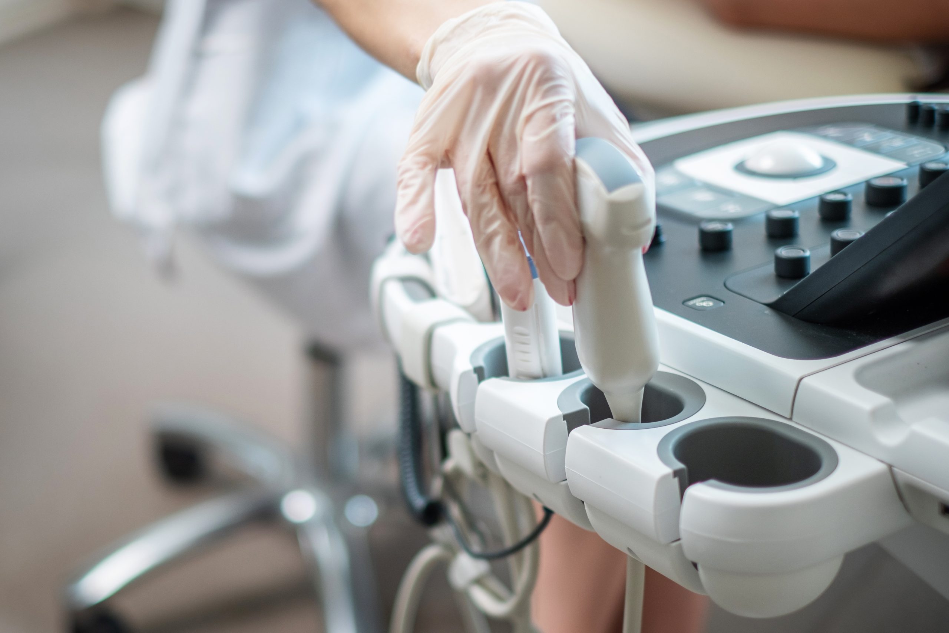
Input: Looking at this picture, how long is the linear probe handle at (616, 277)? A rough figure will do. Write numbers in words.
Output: fourteen centimetres
